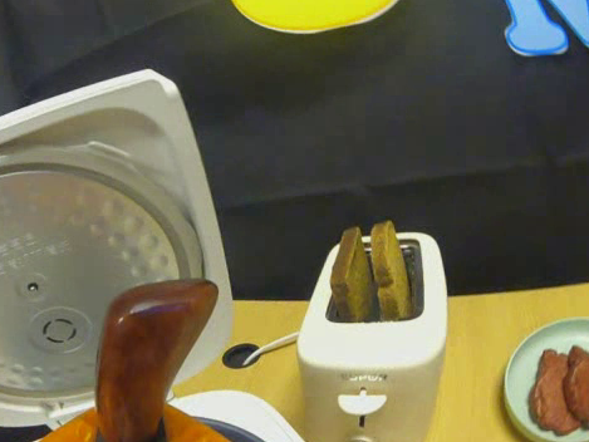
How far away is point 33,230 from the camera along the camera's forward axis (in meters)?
0.177

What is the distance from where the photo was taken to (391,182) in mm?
646

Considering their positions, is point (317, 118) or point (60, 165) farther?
point (317, 118)

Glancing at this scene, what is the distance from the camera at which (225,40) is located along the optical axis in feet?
1.897

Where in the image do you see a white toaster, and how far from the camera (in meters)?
(371, 377), 0.277 meters

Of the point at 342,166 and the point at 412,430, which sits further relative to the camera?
the point at 342,166

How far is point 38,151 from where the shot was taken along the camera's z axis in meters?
0.162

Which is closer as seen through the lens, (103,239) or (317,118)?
(103,239)

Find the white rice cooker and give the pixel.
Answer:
(256,435)

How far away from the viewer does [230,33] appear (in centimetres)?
57.2

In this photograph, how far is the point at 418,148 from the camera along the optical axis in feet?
2.004

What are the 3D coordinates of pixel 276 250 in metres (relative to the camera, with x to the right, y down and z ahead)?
(-0.031, 0.060, 0.729)

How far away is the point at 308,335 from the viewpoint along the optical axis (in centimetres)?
31.8

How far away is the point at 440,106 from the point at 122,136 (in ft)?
1.718

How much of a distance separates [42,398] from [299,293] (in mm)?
586

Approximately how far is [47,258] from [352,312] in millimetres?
249

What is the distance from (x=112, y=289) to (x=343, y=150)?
1.610ft

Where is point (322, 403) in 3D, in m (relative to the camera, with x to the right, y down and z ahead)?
(0.037, 0.168, 0.309)

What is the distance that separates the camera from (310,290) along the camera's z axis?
0.751 m
